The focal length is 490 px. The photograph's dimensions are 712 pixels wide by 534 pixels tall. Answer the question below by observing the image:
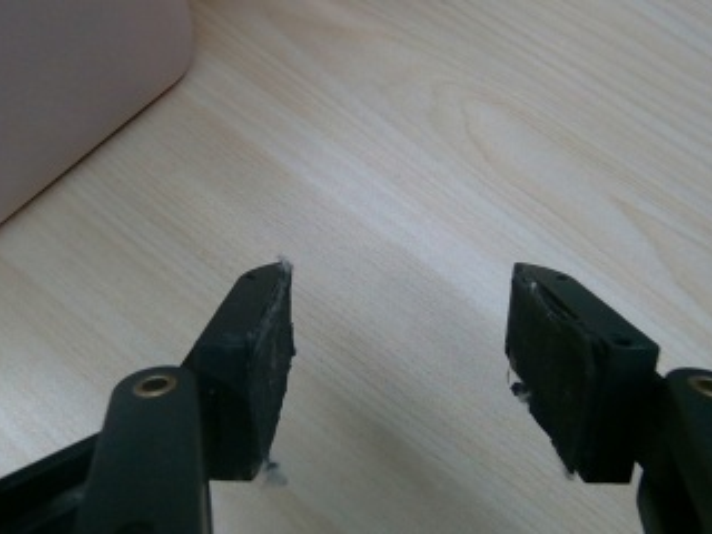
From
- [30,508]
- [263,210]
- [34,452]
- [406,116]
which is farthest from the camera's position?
[406,116]

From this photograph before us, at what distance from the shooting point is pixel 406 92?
0.190 m

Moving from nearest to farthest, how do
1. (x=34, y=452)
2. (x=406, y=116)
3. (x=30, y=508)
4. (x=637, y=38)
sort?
1. (x=30, y=508)
2. (x=34, y=452)
3. (x=406, y=116)
4. (x=637, y=38)

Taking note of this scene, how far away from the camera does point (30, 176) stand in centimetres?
14.6

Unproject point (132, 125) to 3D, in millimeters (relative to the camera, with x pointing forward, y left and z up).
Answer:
(170, 79, 50)

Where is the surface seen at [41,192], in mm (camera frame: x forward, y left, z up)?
(155, 102, 24)

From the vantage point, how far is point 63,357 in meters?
0.140

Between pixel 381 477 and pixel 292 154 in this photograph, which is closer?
pixel 381 477

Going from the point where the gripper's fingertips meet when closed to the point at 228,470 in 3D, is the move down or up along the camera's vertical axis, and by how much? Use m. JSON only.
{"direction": "down", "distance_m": 0.025}

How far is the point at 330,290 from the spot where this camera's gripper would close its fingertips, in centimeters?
4.7

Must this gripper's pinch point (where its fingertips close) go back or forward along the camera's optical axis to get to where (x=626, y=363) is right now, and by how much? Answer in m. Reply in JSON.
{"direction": "back", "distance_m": 0.043}

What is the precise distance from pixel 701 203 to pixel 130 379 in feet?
0.686

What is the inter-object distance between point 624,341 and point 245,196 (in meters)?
0.127

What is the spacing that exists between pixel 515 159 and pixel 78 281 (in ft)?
0.515

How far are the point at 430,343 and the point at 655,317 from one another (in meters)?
0.082

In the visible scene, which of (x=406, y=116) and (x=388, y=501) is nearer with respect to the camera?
(x=388, y=501)

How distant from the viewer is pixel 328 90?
186 millimetres

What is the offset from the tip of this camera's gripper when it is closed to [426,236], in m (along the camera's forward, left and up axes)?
(0.055, -0.015, 0.017)

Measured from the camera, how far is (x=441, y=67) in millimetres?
196

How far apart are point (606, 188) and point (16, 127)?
0.644ft

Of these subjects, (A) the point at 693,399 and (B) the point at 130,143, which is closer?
(A) the point at 693,399

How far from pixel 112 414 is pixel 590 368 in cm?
6.7

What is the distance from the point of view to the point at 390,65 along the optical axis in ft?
0.635

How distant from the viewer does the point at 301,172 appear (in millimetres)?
171

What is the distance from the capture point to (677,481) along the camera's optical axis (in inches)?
2.47

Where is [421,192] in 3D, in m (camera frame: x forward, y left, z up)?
(0.174, -0.024, 0.027)

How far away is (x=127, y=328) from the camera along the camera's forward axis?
145mm
